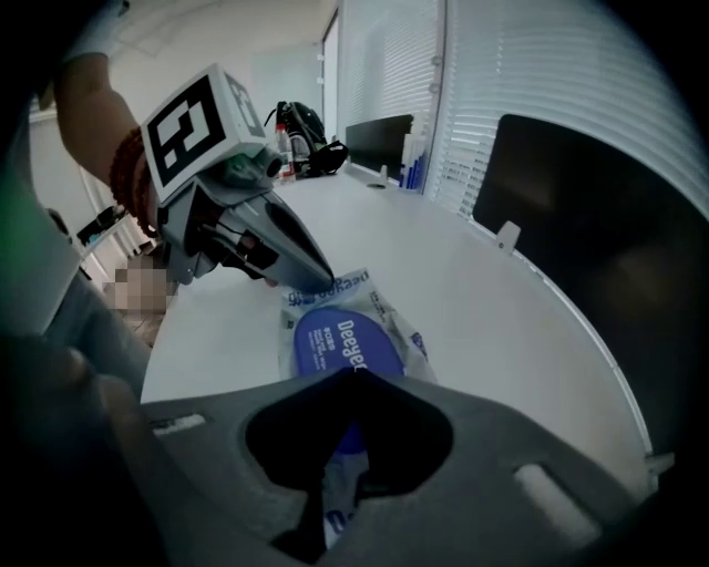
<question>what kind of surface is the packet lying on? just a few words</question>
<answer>a white tabletop</answer>
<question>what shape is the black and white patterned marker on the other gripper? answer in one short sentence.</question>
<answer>the marker is square.</answer>
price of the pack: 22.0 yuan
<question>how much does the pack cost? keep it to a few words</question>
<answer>22.0 yuan</answer>
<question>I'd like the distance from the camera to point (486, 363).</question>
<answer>approx. 0.13 meters</answer>
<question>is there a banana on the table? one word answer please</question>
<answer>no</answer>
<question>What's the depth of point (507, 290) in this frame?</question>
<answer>approx. 0.20 meters</answer>
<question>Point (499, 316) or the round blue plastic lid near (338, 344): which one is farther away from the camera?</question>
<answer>point (499, 316)</answer>
